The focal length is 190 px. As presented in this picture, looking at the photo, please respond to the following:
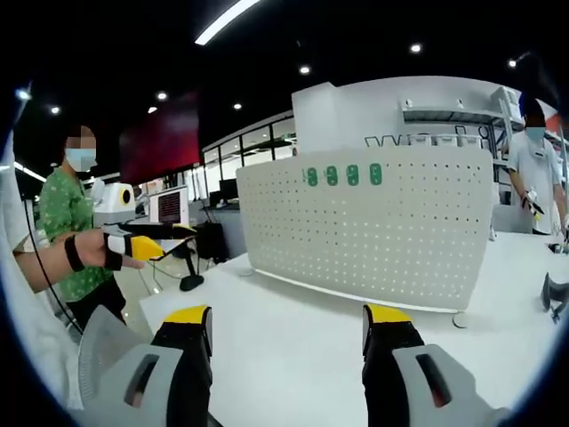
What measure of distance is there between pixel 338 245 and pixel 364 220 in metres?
0.09

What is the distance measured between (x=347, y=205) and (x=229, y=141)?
5.30 m

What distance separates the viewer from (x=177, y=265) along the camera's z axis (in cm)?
258.8

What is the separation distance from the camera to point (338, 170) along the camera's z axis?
400mm

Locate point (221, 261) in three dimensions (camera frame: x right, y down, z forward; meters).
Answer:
(-0.968, 0.615, 2.614)

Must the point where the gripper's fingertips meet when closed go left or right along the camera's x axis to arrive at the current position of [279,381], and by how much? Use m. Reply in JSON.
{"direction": "left", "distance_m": 0.025}

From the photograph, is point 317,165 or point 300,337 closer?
point 300,337

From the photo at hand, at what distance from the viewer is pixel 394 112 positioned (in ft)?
6.68

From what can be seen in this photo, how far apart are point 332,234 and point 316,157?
18.8cm

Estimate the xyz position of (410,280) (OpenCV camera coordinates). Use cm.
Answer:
(28.1, 13.8, 34.8)

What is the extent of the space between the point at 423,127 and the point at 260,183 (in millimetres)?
2598

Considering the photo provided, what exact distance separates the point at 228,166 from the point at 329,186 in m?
5.25

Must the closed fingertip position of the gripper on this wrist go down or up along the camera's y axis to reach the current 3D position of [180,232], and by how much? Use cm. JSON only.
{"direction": "up", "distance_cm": 3.7}

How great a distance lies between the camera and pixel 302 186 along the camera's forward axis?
18.39 inches

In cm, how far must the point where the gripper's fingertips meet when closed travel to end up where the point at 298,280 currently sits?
45.0

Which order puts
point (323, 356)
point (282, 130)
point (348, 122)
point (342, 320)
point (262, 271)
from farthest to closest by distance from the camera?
point (282, 130)
point (348, 122)
point (262, 271)
point (342, 320)
point (323, 356)

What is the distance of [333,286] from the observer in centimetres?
48.2

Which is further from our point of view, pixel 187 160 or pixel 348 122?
pixel 348 122

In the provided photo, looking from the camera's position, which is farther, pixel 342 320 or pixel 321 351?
pixel 342 320

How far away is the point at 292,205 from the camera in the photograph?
0.50 m

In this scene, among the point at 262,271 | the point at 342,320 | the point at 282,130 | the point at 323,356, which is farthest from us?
the point at 282,130

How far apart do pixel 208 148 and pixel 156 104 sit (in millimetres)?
5450

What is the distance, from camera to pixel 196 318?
0.08 meters

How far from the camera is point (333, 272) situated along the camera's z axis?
472mm

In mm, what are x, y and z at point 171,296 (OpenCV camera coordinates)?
(-390, 256, 506)

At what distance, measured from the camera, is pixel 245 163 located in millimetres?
4738

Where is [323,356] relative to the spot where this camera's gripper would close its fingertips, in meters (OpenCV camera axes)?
(0.056, 0.202, 0.156)
